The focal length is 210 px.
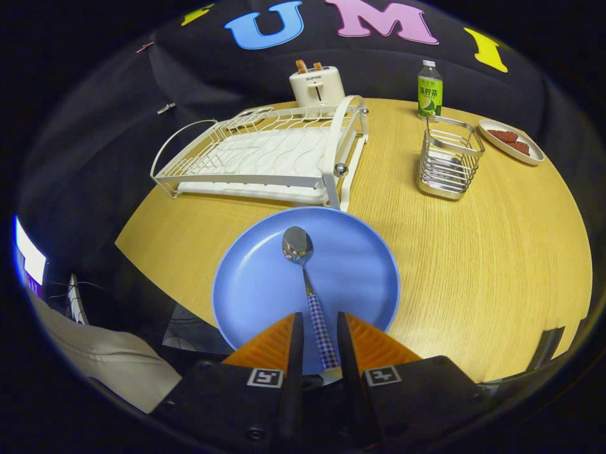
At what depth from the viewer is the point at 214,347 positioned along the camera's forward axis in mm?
902

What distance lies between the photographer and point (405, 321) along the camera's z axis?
15.6 cm

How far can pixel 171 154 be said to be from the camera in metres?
0.788

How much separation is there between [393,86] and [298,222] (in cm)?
70.7

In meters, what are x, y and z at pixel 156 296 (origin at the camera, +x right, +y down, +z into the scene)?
(-0.930, 0.473, 0.979)

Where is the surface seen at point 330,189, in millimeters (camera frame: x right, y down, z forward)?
(27, -44, 205)

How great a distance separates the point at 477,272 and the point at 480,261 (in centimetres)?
1.5

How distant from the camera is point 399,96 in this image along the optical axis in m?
0.542

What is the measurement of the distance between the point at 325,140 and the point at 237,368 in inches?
16.46

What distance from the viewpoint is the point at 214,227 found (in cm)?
31.5

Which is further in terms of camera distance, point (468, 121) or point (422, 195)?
point (468, 121)

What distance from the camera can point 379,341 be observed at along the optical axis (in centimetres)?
8.9

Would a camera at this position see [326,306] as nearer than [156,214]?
Yes

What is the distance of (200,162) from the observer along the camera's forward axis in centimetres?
48.3

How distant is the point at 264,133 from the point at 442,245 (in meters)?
0.493

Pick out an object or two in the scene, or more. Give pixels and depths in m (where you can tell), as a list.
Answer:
- white dish rack (264, 157): 0.396 m
- small white dish (533, 154)
- spoon (307, 277): 0.208 m
- wire basket (449, 165)
- wooden desk (479, 264): 0.159 m
- white toaster (317, 85): 0.355 m

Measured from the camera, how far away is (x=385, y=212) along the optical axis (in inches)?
9.65

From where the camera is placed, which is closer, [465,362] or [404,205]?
[465,362]
